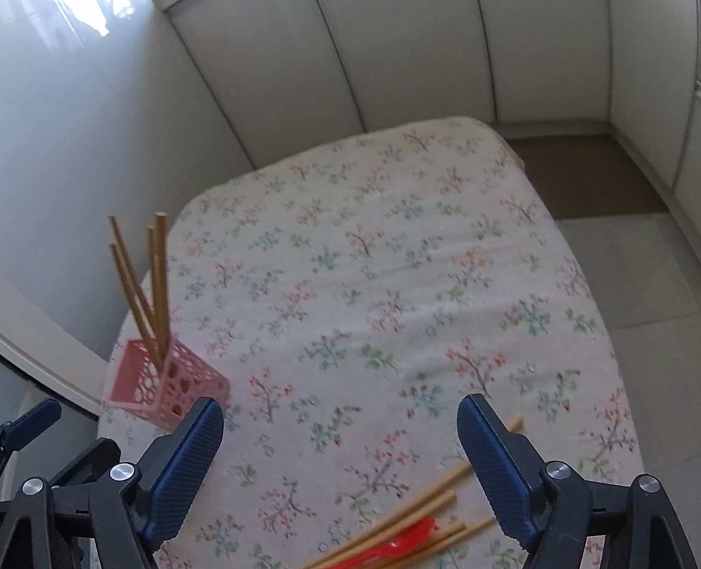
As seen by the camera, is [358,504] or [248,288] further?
[248,288]

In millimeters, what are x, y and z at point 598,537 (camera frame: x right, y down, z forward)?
(191, 187, 162)

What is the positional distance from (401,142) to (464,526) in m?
0.508

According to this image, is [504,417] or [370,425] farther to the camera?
[370,425]

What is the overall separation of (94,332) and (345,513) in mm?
513

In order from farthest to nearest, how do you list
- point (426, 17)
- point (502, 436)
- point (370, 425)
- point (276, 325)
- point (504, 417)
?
point (426, 17), point (276, 325), point (370, 425), point (504, 417), point (502, 436)

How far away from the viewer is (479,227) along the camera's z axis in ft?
1.255

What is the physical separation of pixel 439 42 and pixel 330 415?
89.1 centimetres

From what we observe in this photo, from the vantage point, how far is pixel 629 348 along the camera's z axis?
503 mm

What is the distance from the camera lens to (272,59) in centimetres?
79.3

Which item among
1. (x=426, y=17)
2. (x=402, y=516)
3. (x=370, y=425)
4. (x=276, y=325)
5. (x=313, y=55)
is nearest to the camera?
(x=402, y=516)

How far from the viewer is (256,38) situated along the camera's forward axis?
0.742 m

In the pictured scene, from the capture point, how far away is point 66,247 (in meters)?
0.447

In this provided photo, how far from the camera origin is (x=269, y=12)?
0.683 m

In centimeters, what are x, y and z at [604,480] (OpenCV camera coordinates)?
(19.9, 14.8, 18.8)

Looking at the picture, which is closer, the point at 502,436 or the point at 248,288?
the point at 502,436

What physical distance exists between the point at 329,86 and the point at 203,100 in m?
0.356

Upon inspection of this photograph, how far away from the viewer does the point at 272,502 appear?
259 mm

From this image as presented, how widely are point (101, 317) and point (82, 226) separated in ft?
0.546

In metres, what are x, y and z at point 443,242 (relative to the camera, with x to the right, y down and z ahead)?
(0.105, -0.047, 0.386)

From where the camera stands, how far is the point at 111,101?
53.2 centimetres

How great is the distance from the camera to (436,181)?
452mm

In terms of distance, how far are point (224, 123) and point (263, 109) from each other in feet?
0.420
